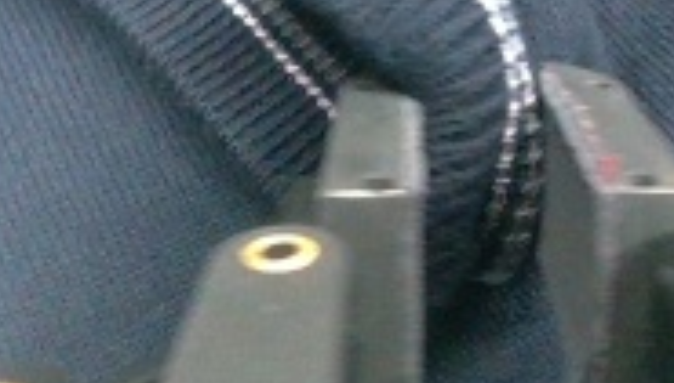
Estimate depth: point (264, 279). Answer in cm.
7.6 cm

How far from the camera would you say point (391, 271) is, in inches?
3.5 in

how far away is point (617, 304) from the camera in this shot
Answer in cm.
8.6 cm

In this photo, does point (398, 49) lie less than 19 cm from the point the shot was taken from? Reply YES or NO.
YES

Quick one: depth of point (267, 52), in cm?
12.5 cm

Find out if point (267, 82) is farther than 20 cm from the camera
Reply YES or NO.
NO

